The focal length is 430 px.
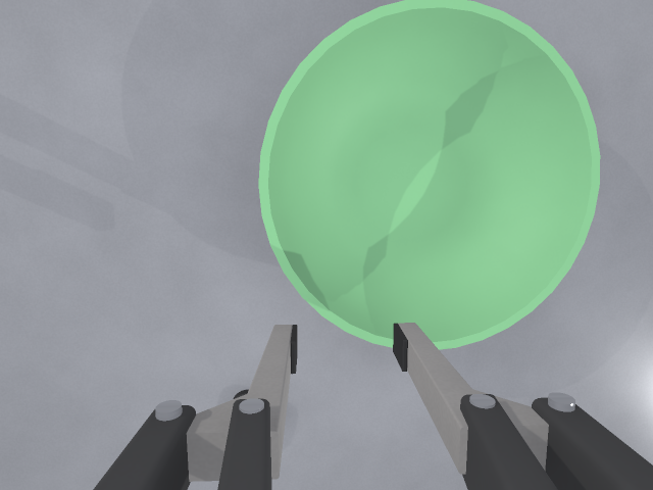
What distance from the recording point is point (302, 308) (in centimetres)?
17.4

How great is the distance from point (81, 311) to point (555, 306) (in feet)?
0.64

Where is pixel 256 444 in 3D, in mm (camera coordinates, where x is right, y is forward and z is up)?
(-11, 68, -31)

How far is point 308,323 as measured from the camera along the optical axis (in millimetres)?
176

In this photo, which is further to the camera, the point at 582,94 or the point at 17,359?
the point at 17,359

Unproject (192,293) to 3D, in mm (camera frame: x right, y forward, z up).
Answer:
(-53, 170, -19)

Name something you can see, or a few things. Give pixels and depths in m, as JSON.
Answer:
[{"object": "bowl", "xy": [430, 173], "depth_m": 0.166}]

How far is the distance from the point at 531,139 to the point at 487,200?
2.7cm

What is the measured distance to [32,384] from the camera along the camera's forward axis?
0.17 meters

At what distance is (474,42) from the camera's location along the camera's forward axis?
0.14 m

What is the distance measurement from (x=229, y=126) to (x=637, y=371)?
0.669ft

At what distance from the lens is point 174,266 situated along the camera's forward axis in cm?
16.7

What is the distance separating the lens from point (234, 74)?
15.8 cm

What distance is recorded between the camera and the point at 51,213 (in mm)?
161

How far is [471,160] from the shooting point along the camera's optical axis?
16.7cm

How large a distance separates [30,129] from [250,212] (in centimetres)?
8.4

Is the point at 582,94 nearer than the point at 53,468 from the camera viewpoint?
Yes

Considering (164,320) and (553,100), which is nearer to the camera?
(553,100)
